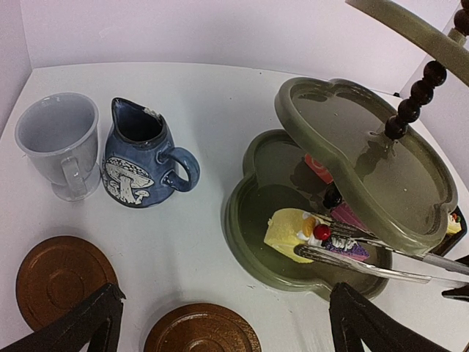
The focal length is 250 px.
Can you tell how far the pale cup is from the camera?

Estimated at 236 mm.

How far left or right of the fingertips is the pale cup?

Maybe 188 mm left.

Which way, and how far, should the hand shift sideways to be centered on the yellow cake?

60 mm right to line up with the yellow cake.

For alignment with the olive-green stand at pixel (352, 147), what lateral step should the arm take?

From here, 116 mm right.

Tell me whether the jaws would still fall short of the olive-green stand once pushed 200 mm along their axis.

no

